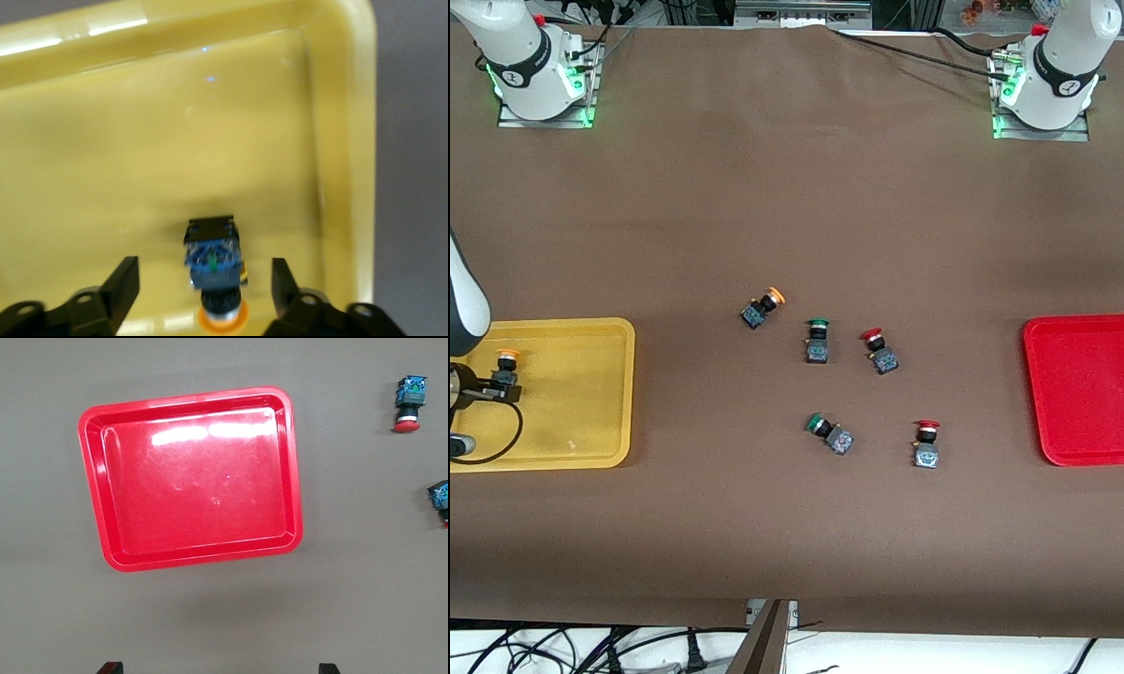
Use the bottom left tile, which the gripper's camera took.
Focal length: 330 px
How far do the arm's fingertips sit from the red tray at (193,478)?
42.8 centimetres
